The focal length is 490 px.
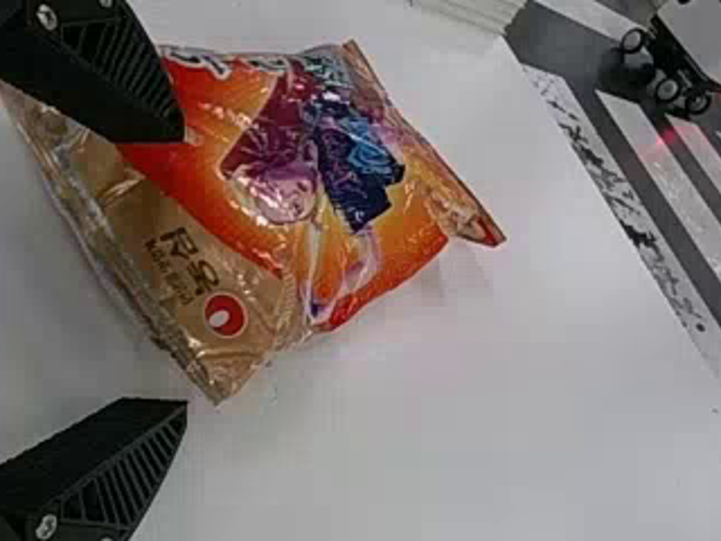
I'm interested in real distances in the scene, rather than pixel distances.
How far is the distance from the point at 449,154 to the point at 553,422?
0.207 m

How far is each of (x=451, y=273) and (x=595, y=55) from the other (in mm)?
3839

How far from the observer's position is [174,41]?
11.42 inches

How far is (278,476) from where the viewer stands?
0.200 meters

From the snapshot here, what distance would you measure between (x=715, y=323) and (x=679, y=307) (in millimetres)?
269

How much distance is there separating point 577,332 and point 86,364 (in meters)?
0.302

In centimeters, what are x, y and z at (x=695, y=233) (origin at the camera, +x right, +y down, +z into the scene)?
(184.7, -20.6, 266.2)

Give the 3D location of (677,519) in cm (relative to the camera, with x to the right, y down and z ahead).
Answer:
(19.5, 15.4, 29.8)

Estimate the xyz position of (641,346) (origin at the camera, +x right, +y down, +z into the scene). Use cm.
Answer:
(21.6, 5.8, 37.4)

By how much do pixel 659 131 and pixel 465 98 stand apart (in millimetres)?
3515

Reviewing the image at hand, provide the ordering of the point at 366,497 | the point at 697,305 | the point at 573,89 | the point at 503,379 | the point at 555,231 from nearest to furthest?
the point at 366,497, the point at 503,379, the point at 555,231, the point at 697,305, the point at 573,89

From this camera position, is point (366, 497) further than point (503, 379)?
No

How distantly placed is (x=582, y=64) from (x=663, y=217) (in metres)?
1.254

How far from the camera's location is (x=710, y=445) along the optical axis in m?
0.355

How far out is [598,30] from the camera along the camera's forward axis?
12.443 feet

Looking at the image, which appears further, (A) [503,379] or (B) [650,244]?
(B) [650,244]

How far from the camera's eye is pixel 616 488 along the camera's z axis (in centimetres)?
28.5

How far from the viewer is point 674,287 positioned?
86.33 inches

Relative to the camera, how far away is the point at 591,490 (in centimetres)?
27.5

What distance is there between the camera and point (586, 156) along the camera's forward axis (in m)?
2.439

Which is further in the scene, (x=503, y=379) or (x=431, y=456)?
(x=503, y=379)

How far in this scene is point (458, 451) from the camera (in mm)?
245

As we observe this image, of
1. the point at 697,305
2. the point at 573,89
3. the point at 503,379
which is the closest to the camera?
the point at 503,379
